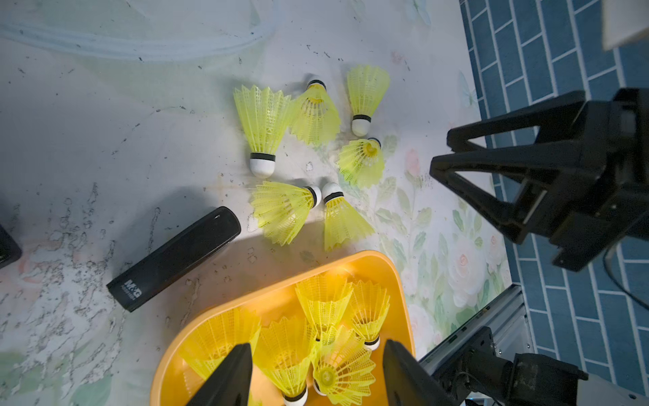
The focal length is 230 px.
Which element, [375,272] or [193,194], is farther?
[375,272]

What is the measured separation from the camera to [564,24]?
1.506 ft

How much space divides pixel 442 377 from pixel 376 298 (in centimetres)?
23.3

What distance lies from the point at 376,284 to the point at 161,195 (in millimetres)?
244

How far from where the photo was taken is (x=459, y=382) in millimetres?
391

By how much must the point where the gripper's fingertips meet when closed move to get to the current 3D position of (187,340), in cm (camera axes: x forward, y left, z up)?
(6.5, 9.2, -3.1)

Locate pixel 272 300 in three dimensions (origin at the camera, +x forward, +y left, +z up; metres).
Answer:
(0.249, 0.050, -0.086)

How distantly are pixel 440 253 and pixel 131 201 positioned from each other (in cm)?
46.2

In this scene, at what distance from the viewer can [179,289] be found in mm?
208

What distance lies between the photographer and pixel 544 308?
22.15 inches

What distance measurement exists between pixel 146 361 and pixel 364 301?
221mm

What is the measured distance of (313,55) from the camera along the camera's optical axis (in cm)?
31.6

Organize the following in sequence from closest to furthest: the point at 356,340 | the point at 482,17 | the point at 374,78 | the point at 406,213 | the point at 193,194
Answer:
1. the point at 193,194
2. the point at 356,340
3. the point at 374,78
4. the point at 406,213
5. the point at 482,17

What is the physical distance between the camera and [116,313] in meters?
0.184

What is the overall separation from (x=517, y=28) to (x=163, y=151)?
2.472ft

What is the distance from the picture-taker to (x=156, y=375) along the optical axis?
145 millimetres

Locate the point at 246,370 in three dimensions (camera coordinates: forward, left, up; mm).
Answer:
(85, 26, -54)

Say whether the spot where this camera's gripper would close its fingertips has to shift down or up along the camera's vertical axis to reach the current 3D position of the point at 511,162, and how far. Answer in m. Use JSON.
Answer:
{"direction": "up", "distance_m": 0.080}

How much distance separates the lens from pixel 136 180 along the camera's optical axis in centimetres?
20.0

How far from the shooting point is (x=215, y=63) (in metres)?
0.245

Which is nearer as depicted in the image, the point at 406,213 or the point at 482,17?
the point at 406,213

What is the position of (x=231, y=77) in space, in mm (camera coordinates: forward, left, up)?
(253, 96, 145)

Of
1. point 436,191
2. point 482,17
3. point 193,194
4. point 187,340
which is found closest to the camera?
point 187,340

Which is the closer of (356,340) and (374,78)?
(356,340)

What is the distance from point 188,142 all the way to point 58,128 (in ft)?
0.290

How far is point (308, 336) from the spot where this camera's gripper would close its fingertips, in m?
0.150

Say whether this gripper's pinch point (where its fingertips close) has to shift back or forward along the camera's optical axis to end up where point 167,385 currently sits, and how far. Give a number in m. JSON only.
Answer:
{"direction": "forward", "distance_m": 0.063}
